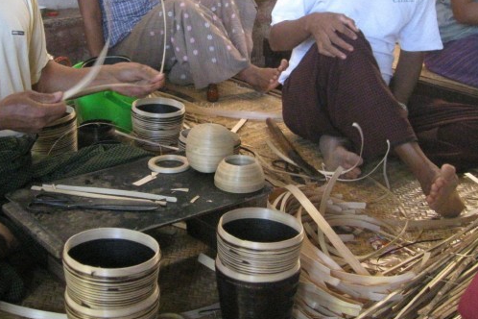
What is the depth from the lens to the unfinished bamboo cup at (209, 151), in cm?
236.9
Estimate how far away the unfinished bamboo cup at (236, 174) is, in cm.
221.7
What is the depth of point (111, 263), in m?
1.645
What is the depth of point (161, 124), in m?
3.121
